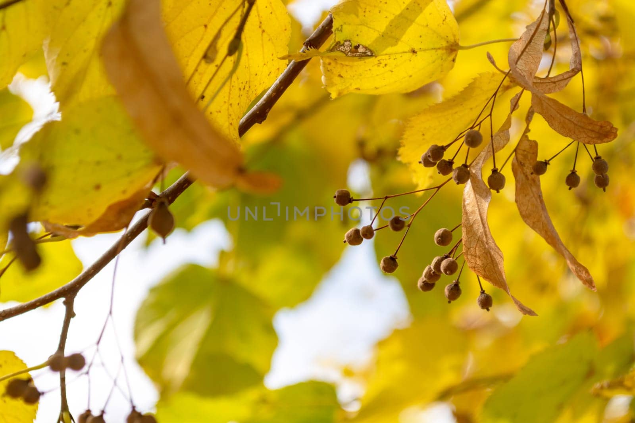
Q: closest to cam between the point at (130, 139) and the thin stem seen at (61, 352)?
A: point at (130, 139)
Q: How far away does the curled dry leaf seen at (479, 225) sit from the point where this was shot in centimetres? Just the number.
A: 25.2
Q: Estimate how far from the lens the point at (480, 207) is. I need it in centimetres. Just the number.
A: 25.1
